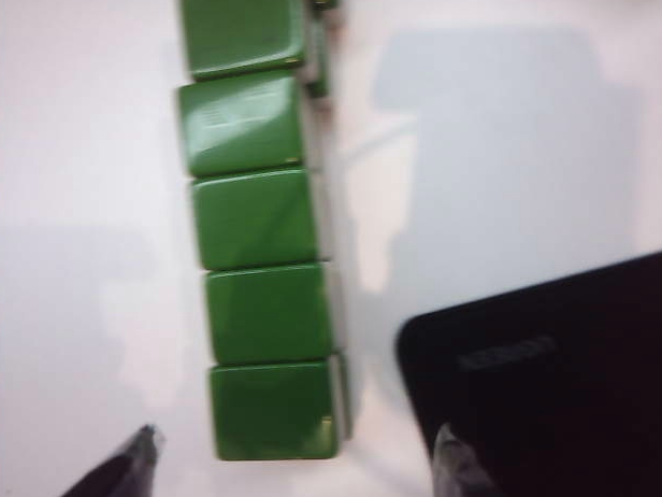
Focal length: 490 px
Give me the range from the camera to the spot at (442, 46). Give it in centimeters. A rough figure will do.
It's about 20 cm away.
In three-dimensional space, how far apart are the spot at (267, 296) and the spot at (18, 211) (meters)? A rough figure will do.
Around 0.15 m.
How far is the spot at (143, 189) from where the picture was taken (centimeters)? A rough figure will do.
Approximately 22 cm.
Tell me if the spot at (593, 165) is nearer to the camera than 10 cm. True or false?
false
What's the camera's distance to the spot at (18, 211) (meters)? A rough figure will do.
Around 0.24 m.
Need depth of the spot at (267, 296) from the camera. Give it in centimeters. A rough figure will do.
Around 17 cm.
